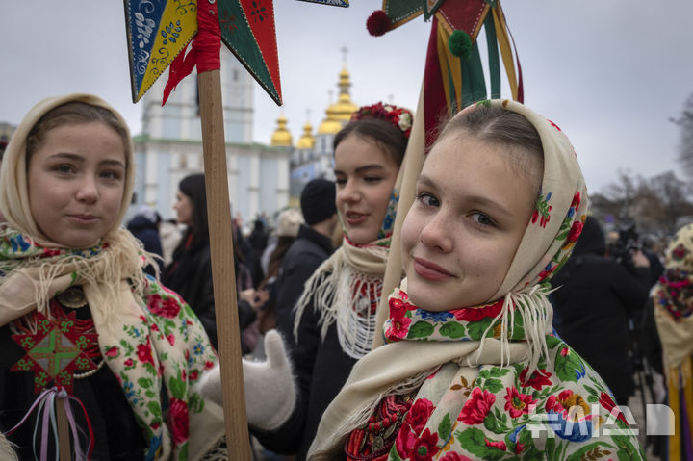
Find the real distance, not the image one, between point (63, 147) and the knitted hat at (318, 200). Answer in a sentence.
The real-world distance between point (63, 147) and the knitted hat at (318, 200) is approximately 1.78m.
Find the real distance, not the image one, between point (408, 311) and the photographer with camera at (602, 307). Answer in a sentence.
The real-world distance between point (408, 311) and the photographer with camera at (602, 307) is approximately 2.10m.
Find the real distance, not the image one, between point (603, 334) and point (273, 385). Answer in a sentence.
The real-world distance between point (603, 334) and point (273, 385) is approximately 2.06m.
